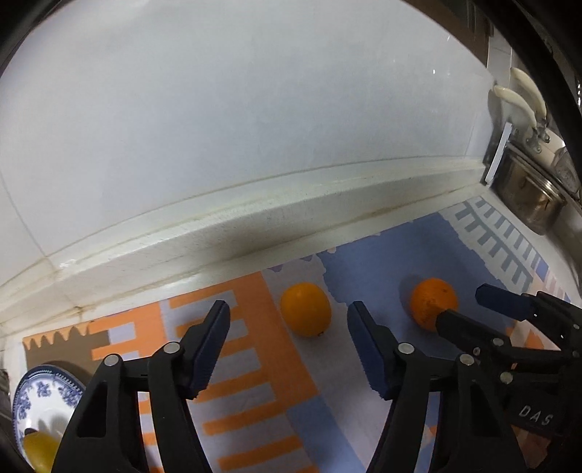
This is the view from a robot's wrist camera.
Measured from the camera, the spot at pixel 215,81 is 10.6 cm away.
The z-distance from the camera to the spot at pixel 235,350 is 13.7 cm.
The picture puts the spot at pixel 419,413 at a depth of 4.2 cm.
